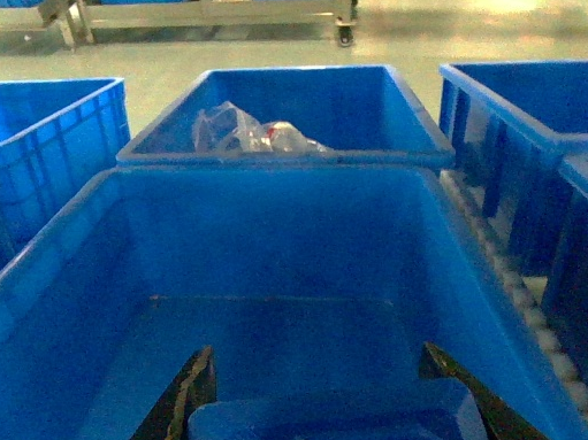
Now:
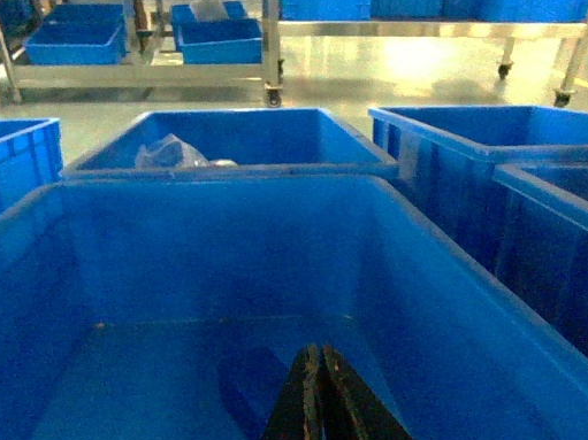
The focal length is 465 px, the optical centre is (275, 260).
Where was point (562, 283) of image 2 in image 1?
out of view
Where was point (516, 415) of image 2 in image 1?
out of view
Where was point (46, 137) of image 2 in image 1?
[111, 98]
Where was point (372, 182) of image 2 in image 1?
[421, 176]
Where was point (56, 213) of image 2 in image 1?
[114, 199]
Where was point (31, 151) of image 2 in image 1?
[97, 114]
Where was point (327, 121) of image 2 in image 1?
[390, 85]
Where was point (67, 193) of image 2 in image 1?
[122, 180]
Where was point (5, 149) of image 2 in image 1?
[73, 117]
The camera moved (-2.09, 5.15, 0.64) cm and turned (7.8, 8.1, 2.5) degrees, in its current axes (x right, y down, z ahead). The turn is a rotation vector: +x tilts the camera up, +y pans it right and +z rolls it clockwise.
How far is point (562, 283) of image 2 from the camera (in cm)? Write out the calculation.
Same point in image 1: out of view, so can't triangulate
Depth by eye ~ 38.3 cm
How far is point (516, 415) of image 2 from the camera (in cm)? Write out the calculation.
Same point in image 1: out of view, so can't triangulate
Depth by eye ~ 21.2 cm
